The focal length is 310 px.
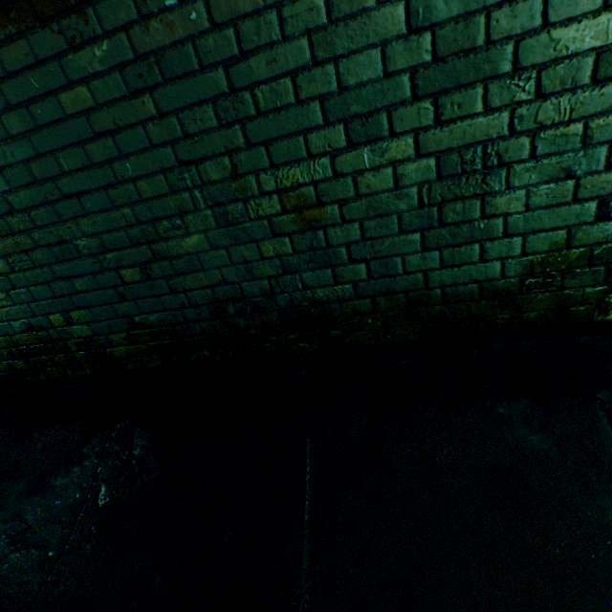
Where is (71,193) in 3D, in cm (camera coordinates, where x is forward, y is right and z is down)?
(142, -109, -52)

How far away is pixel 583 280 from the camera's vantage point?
128cm

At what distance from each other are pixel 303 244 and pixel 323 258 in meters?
0.11

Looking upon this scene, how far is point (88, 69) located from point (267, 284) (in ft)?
3.52

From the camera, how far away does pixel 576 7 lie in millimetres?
904

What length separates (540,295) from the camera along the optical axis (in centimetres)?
133

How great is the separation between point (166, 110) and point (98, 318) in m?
1.21

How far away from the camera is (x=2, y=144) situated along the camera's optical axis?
135 centimetres

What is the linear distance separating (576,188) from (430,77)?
0.67 meters

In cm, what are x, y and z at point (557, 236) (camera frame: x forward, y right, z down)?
(121, 99, -27)

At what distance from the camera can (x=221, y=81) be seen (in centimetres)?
112

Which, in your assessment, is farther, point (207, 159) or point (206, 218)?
point (206, 218)

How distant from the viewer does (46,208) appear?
1.48 meters

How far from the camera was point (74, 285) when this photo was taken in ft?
5.52

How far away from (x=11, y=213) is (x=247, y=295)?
1231mm

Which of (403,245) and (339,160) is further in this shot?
(403,245)

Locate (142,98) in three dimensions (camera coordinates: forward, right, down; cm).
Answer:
(118, -63, -80)

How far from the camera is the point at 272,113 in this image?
1.15 metres

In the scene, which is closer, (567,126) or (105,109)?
(567,126)

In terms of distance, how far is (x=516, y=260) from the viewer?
1.28 metres

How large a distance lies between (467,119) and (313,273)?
2.69 ft
